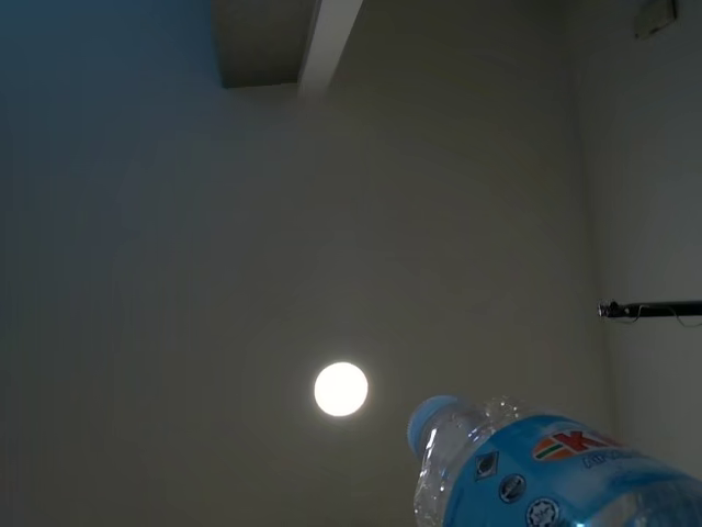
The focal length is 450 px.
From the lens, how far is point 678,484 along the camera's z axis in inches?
3.54

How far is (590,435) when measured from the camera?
0.091 m

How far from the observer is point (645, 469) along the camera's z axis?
0.304 feet

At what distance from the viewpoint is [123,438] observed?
0.760 metres

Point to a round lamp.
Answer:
(341, 389)
